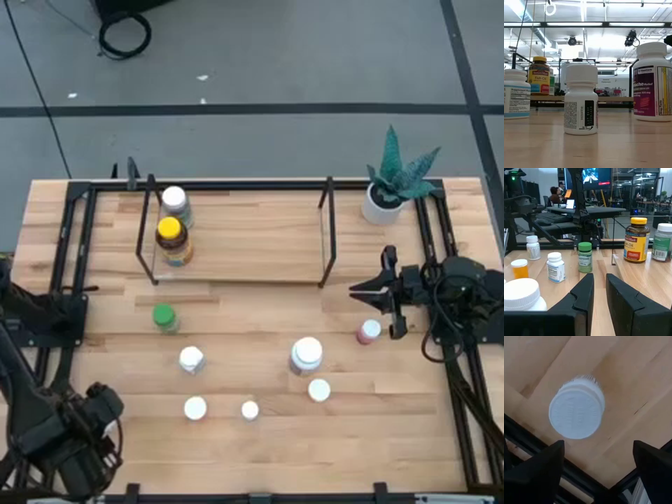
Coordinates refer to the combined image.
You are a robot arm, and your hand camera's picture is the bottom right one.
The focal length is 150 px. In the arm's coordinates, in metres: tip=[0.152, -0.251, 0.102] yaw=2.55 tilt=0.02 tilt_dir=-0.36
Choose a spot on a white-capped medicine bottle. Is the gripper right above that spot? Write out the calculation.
White-capped medicine bottle: at (577, 406)
Going straight down, the gripper lands at: (599, 432)
Gap right in the picture ≈ -0.018 m
Gap up in the picture ≈ 0.024 m
Picture right, in the arm's axes = (cos(yaw), sin(yaw)) = (cos(2.55), sin(2.55)) = (-0.830, 0.558)
Picture up, in the arm's axes = (-sin(yaw), cos(yaw)) = (-0.558, -0.830)
Move = gap right × picture right + gap up × picture up = -0.018 × (-0.830, 0.558) + 0.024 × (-0.558, -0.830) = (0.002, -0.030) m
New position = tip + move = (0.152, -0.251) + (0.002, -0.030) = (0.154, -0.281) m
Distance to move = √(0.002² + (-0.030)²) = 0.030 m
Lined up (within 0.02 m)? 0.030 ≥ 0.02, so no
